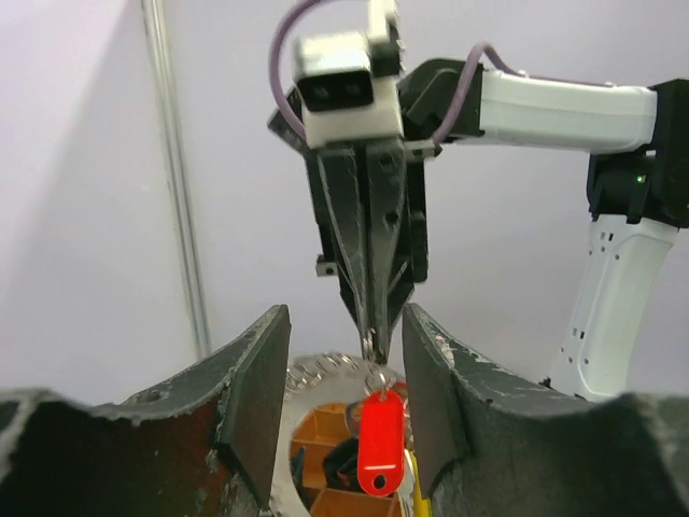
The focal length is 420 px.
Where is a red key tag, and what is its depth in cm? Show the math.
Pixel: (381, 428)
Edges: (359, 443), (404, 443)
Span in the image = 404 - 359 = 45 px
Physical span ~ 2.1 cm
Distance = focal length * physical span / span in the image = 420 * 2.1 / 45 = 19.6 cm
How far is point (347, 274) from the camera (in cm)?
27.2
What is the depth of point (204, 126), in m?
0.903
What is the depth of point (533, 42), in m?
0.667
